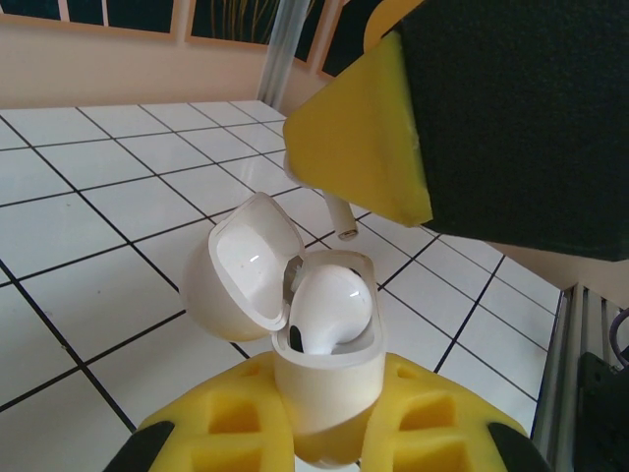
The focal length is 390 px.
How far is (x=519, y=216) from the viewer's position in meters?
0.066

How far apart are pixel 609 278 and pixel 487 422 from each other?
742mm

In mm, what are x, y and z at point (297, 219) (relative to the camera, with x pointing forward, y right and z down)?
(524, -21, -25)

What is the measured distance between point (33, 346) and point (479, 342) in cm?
42.6

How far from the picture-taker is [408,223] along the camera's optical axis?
0.073 m

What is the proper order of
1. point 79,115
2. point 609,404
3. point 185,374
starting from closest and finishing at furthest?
point 185,374, point 609,404, point 79,115

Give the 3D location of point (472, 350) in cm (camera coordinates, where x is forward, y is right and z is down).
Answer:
(42.8, 17.7, 12.4)

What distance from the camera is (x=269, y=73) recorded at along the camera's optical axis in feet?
2.819

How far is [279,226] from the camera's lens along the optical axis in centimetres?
9.7

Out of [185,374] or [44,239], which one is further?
[44,239]

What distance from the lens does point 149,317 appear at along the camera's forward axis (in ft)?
1.066

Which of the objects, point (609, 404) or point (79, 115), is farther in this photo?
point (79, 115)

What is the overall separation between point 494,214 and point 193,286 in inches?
2.08

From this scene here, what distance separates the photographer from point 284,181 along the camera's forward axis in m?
0.598

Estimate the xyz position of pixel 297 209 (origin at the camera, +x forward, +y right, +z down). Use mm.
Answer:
(543, -21, -39)

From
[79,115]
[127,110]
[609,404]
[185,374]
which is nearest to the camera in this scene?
[185,374]

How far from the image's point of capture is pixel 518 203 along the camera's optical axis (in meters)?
0.065

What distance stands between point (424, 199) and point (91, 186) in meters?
0.456

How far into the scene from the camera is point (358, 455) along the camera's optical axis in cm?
7.1

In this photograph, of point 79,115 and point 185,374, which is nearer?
point 185,374

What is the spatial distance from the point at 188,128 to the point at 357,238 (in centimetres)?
33.4

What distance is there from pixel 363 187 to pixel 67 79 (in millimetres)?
630

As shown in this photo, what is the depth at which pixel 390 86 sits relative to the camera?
6.3 centimetres
